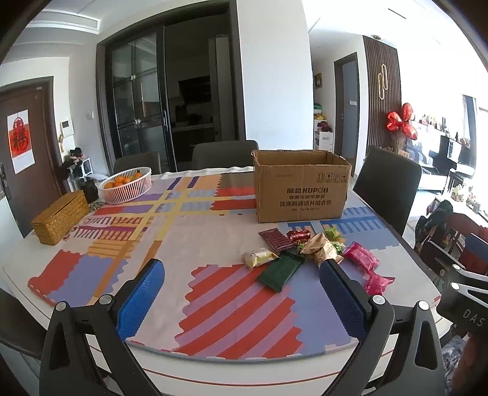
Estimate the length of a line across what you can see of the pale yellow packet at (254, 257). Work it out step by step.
Actual size ≈ 5.7 cm
Endpoints: (242, 263), (271, 251)
Size in pixels = sqrt((271 - 242)^2 + (263 - 251)^2) = 31 px
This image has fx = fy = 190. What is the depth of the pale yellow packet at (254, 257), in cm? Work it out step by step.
Distance from the camera = focal length * actual size / size in pixels = 190 * 5.7 / 31 = 34.9 cm
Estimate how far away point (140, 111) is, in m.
1.542
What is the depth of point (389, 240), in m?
0.356
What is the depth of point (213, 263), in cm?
36.2
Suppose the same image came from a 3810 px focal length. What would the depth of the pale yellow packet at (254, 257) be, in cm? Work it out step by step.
Distance from the camera = focal length * actual size / size in pixels = 3810 * 5.7 / 31 = 700.5 cm
